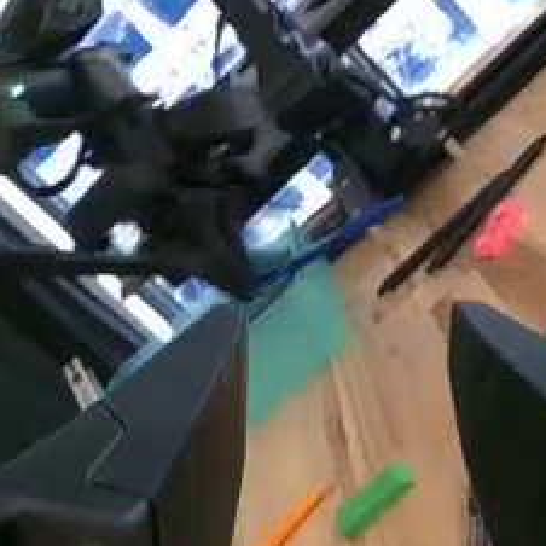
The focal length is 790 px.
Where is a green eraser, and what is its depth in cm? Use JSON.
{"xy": [390, 486], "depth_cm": 42.6}
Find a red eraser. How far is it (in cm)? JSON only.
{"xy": [506, 213], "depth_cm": 57.6}
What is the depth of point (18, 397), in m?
2.615
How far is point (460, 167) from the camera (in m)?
0.723
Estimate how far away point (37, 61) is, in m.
0.499
